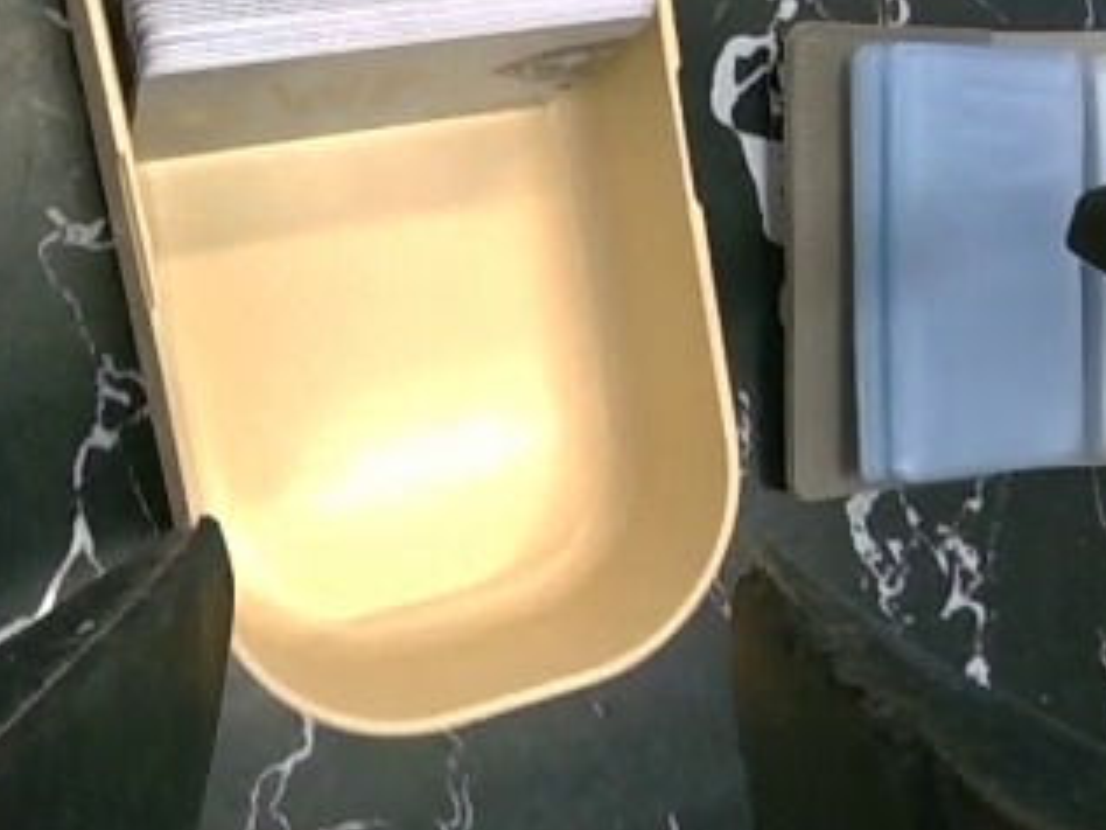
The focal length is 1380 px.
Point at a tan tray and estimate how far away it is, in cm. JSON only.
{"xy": [432, 348], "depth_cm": 27.6}
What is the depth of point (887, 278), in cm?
29.7
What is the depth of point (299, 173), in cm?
26.4
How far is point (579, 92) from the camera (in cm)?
26.9
